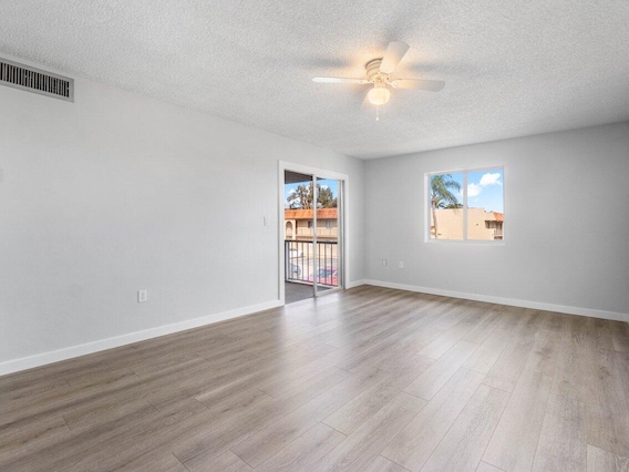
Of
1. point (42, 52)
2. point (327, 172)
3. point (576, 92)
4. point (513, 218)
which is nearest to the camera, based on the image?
point (42, 52)

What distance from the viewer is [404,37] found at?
7.17ft

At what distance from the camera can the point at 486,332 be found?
342cm

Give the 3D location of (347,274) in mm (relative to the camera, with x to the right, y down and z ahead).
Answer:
(618, 716, 5917)

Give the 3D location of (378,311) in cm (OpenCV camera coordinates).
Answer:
(88, 104, 432)

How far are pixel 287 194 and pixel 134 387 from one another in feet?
11.3

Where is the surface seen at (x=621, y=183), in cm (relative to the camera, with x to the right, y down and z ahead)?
(376, -64, 381)

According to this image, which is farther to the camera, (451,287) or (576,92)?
(451,287)

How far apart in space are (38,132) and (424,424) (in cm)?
365

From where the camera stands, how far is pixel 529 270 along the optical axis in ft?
14.6

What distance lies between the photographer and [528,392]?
7.22 ft

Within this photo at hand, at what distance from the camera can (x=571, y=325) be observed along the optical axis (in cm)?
368

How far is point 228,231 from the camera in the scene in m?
4.04

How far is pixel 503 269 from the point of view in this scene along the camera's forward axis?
4.69 m

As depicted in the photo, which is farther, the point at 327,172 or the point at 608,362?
the point at 327,172

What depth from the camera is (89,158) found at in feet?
9.63

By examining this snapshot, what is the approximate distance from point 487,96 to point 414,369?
8.91 feet

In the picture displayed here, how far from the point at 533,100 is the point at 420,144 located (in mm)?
1900

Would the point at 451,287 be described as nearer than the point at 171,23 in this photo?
No

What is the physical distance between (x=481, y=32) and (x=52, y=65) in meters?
3.35

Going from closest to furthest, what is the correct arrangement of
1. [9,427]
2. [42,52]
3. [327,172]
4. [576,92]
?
[9,427], [42,52], [576,92], [327,172]

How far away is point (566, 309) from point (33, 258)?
596 centimetres

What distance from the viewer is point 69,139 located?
2.83m
